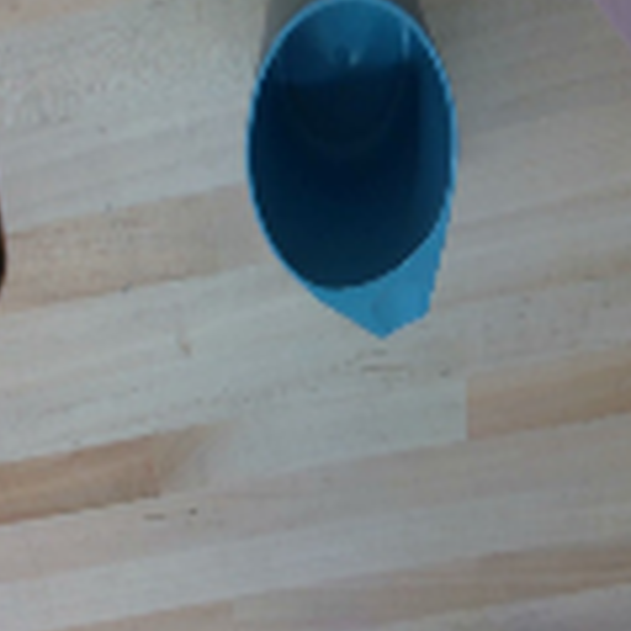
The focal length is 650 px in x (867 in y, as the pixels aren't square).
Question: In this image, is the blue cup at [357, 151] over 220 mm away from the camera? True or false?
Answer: true

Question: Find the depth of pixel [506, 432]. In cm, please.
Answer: 41.5 cm

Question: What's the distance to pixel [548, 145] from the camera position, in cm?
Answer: 35.0 cm

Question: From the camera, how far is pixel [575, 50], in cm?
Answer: 33.3 cm

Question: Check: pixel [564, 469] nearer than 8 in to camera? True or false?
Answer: false

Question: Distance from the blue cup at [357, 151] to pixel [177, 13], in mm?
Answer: 104 mm

